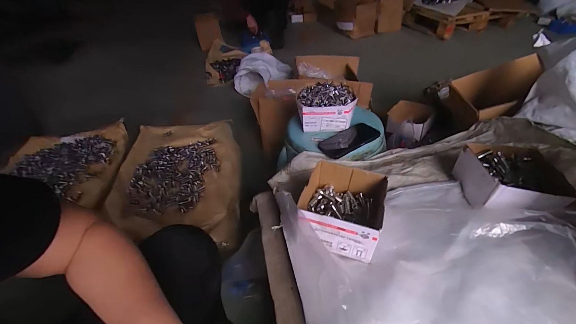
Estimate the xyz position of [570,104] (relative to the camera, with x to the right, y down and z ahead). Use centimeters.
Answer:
(65.1, -13.3, 63.6)

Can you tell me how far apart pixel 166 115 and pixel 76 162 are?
3.082 ft

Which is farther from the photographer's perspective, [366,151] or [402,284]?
[366,151]

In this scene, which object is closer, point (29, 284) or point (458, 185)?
point (29, 284)

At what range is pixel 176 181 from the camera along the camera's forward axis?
1.16m

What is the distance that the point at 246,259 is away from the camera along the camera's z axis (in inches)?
30.31

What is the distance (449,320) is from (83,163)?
151.0cm

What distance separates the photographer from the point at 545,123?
673mm

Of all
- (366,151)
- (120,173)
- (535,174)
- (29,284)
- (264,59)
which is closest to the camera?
(29,284)

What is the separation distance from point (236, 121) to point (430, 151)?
5.195 ft

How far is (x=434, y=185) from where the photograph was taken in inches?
23.09

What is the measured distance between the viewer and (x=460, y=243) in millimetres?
450

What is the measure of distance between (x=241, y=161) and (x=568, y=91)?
103.6cm

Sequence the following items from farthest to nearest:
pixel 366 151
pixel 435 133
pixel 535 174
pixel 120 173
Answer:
pixel 120 173 > pixel 435 133 > pixel 366 151 > pixel 535 174

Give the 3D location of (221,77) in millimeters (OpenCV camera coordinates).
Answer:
(-514, -657, 2149)

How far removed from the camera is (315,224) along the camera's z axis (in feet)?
1.46

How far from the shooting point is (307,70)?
1512 mm

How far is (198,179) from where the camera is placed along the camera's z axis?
1.17m

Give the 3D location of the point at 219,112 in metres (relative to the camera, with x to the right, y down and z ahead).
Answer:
(-0.516, -0.372, 2.091)

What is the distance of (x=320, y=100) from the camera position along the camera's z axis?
0.77m

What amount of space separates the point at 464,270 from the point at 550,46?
2.182 feet

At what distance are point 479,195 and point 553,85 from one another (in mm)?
404

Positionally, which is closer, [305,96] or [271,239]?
[271,239]
